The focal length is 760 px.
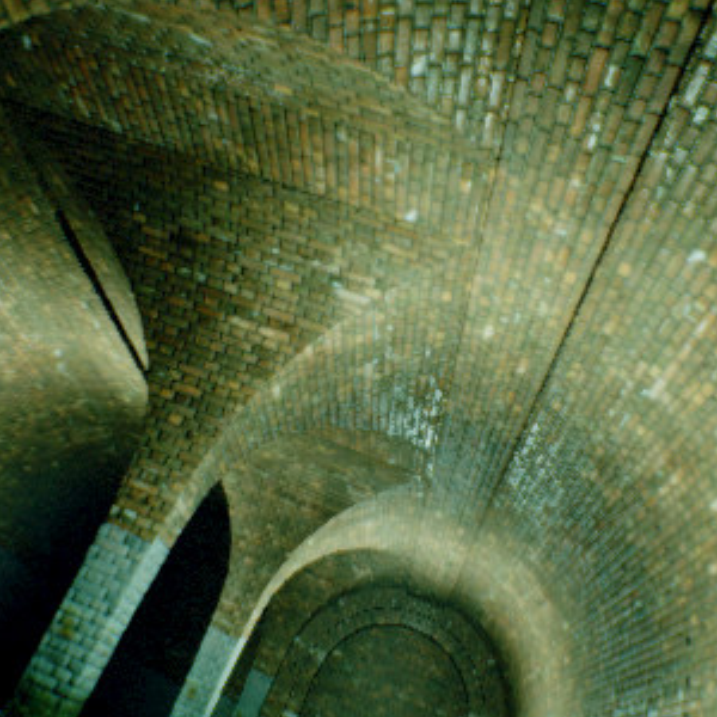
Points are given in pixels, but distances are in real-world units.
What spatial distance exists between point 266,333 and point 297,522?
5.15 m

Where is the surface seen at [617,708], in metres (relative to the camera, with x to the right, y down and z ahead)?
(2.67, 3.59, 7.81)

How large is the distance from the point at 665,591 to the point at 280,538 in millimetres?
5945

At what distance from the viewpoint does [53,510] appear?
14676mm

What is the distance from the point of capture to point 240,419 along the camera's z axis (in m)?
6.96

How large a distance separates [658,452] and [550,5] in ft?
12.7

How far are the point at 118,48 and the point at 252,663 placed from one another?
1278 centimetres

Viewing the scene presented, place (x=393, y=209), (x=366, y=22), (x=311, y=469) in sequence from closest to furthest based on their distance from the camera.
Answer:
(x=366, y=22) < (x=393, y=209) < (x=311, y=469)

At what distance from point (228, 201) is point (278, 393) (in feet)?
5.97

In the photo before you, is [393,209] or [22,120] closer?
[393,209]

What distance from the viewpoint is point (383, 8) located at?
397 centimetres

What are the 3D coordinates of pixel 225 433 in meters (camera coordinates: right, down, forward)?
(-1.19, 0.68, 6.92)

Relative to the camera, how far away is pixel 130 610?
6.58 meters

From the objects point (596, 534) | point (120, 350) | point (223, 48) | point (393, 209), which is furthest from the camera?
point (120, 350)

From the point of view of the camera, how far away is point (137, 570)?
641 centimetres

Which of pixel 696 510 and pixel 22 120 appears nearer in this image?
pixel 696 510

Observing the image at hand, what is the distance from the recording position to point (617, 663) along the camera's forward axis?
8067 millimetres

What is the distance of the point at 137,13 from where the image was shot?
15.4ft

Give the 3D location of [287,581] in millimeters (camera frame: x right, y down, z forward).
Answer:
(-1385, 4445, 15249)

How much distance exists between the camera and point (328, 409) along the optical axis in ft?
26.1

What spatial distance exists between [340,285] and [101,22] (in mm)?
2592

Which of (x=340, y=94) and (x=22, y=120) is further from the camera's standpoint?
(x=22, y=120)

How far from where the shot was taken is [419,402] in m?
8.14
